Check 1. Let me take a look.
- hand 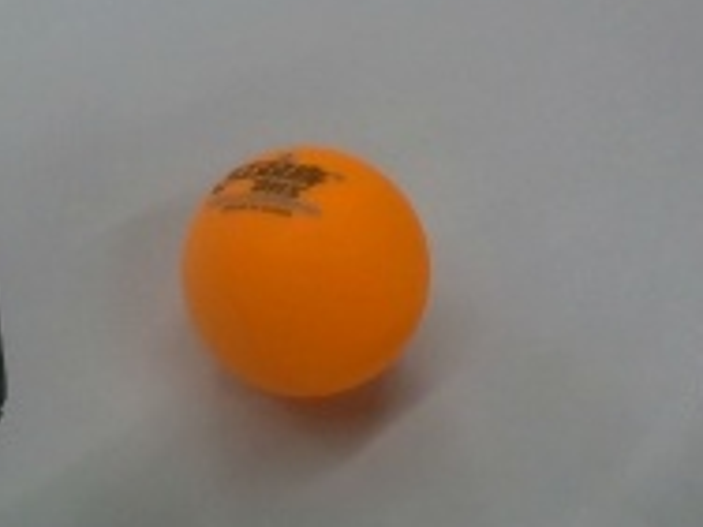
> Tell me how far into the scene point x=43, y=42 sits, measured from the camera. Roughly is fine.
181 mm
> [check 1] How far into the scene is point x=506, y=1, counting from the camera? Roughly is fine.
228 mm
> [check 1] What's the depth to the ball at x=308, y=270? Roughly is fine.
116 mm
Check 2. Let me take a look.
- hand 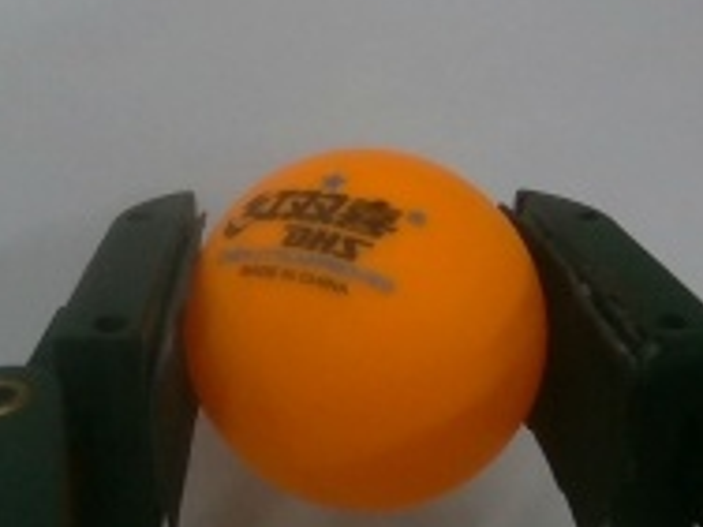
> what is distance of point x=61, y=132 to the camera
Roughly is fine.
137 mm
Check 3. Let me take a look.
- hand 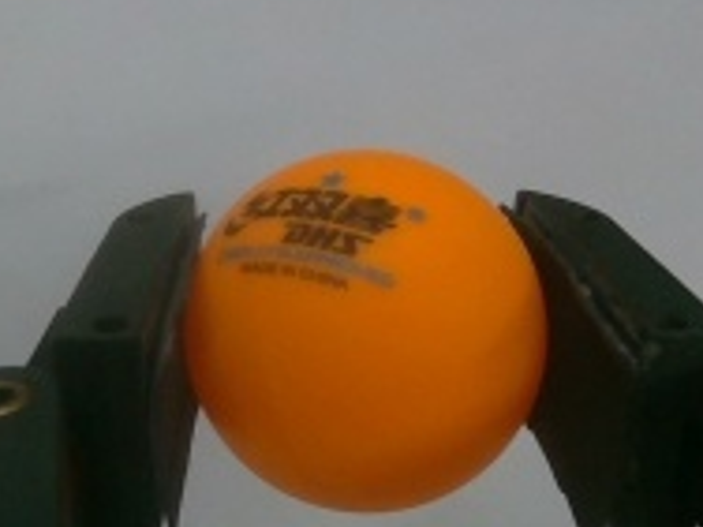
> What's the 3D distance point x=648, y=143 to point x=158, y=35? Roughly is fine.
190 mm
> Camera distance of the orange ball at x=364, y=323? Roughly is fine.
69 mm
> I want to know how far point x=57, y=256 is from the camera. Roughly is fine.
230 mm
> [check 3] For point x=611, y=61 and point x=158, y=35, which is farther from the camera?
point x=611, y=61
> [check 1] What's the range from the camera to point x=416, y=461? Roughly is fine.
140 mm
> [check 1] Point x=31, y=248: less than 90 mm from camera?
no
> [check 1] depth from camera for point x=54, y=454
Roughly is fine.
127 mm
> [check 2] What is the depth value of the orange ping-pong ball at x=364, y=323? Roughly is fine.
64 mm
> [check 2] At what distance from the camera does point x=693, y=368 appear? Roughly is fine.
67 mm
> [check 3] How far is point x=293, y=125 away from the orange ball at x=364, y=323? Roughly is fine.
220 mm
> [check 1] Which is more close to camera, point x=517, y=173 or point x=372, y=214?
point x=372, y=214
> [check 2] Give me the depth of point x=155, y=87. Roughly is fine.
146 mm
